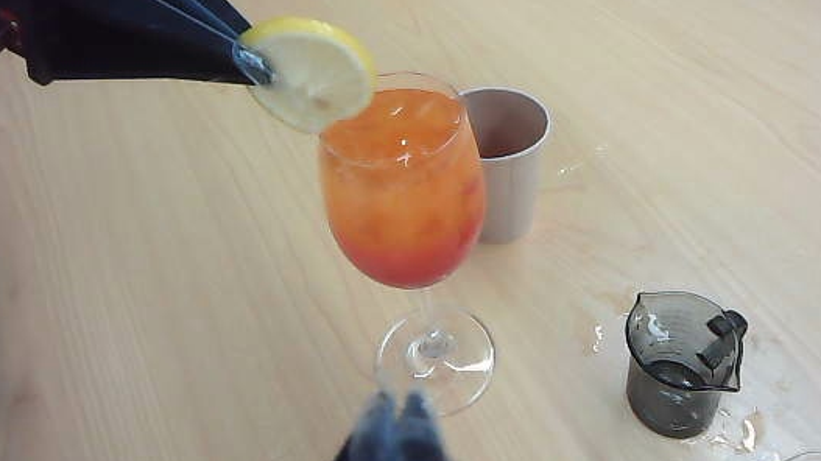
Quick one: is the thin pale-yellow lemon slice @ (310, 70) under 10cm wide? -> Yes
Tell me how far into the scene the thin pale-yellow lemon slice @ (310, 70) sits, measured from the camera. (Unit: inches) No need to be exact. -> 11in
